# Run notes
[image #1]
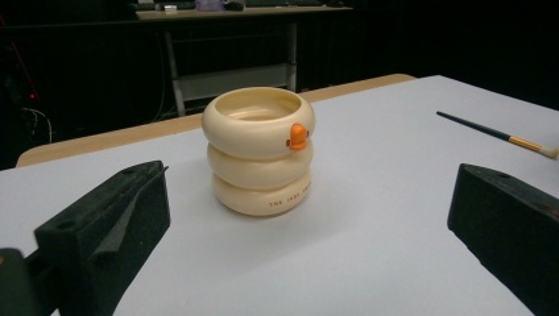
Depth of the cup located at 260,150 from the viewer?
Roughly 22.9 cm from the viewpoint.
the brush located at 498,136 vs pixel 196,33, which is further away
Pixel 196,33 is further.
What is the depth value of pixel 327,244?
That's 24.7 cm.
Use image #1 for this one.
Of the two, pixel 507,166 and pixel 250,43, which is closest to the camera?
It's pixel 507,166.
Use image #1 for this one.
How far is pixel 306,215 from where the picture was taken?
Its depth is about 27.7 cm.
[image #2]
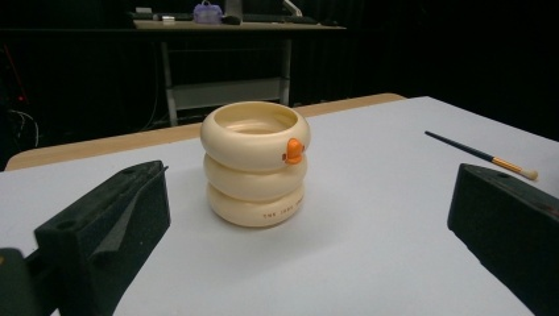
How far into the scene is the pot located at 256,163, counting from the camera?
23.6 cm from the camera.
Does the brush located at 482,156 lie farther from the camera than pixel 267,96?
No.
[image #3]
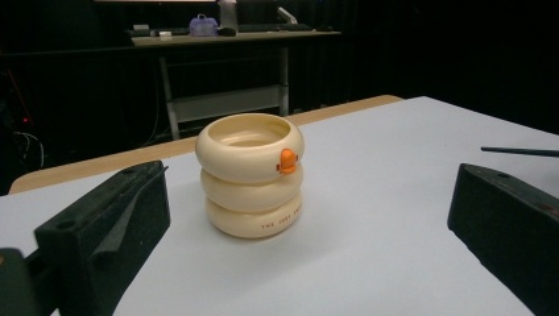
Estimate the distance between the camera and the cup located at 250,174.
Maybe 23.7 cm.
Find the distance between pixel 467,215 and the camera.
8.3 cm.
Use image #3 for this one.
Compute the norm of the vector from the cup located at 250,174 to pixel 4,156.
Just about 140.3 cm.
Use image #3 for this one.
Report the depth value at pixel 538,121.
It's roughly 101.9 cm from the lens.
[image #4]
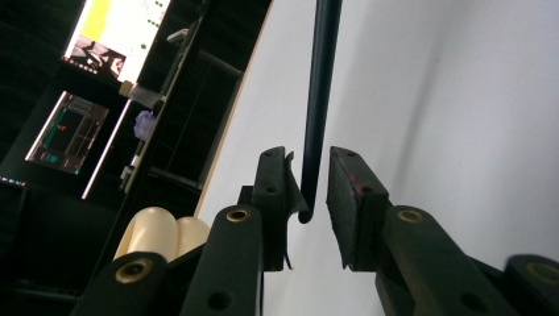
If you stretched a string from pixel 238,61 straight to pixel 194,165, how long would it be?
About 88.2 cm apart.
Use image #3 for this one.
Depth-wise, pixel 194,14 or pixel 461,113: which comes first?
Looks like pixel 461,113.
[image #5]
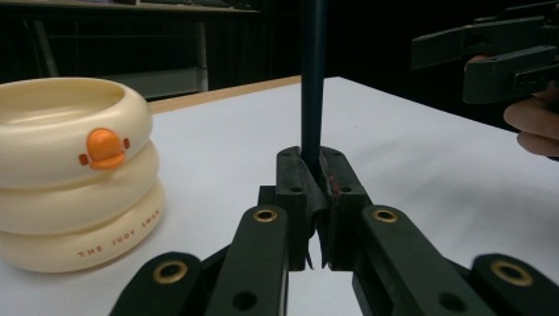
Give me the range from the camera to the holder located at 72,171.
Its depth is about 14.2 cm.
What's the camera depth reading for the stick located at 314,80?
Looks like 8.8 cm.
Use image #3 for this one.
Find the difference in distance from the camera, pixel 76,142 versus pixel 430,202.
120.4 cm farther.
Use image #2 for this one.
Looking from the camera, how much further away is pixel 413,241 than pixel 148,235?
Pixel 413,241 is farther by 19.7 cm.
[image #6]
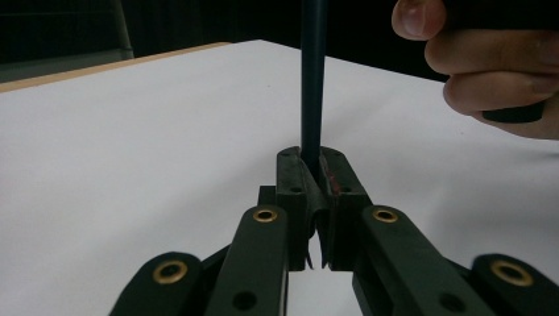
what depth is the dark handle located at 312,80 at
It's about 8.9 cm away.
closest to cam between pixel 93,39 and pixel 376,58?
Pixel 376,58, by the look of it.
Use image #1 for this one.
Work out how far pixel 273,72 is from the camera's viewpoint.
Roughly 185.6 cm from the viewpoint.
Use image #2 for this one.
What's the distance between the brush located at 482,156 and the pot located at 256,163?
Approximately 37.2 cm.
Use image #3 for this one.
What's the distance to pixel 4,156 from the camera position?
113.6 cm, roughly.
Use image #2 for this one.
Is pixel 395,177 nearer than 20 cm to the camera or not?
No.
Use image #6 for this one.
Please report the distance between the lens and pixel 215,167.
It's about 21.8 cm away.
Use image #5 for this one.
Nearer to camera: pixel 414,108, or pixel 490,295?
That's pixel 490,295.
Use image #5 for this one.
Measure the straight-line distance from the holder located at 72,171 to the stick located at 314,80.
That's roughly 13.0 cm.
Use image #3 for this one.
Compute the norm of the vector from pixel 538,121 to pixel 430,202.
Straight line: 103.6 cm.
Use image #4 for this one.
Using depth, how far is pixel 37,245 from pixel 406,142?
Around 192.4 cm, point to point.
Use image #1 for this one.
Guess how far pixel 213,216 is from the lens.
Roughly 27.4 cm.
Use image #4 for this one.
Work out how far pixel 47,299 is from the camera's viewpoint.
About 152.2 cm from the camera.
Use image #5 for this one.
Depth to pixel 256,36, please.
The depth is 227.1 cm.
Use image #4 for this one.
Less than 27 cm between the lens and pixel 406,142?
Yes.
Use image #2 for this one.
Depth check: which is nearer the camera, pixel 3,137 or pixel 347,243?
That's pixel 347,243.
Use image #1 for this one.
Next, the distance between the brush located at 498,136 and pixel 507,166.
Roughly 8.0 cm in a straight line.
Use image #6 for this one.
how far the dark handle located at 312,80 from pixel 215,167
It comes to 14.6 cm.
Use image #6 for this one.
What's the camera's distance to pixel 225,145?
About 24.5 cm.
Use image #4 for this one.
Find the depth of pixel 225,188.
I'd say 37.8 cm.
